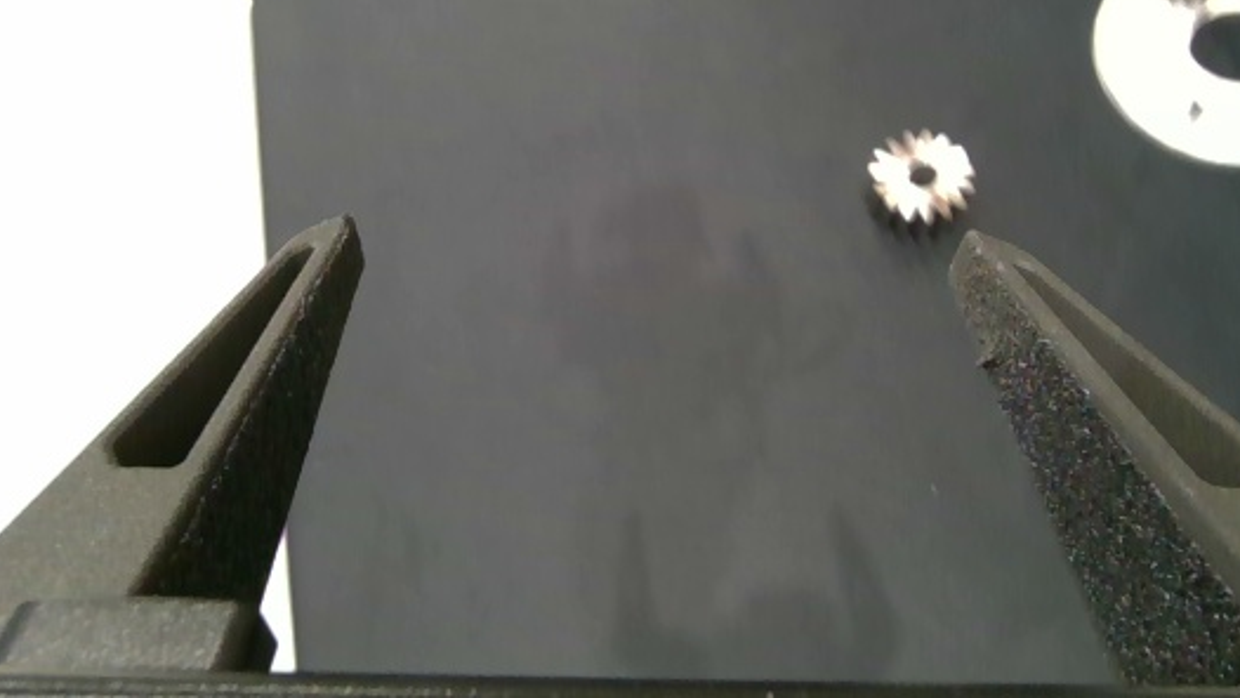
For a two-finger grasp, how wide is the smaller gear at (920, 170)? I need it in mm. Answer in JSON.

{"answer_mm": 51}

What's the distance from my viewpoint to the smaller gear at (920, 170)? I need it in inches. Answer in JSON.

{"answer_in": 16.2}

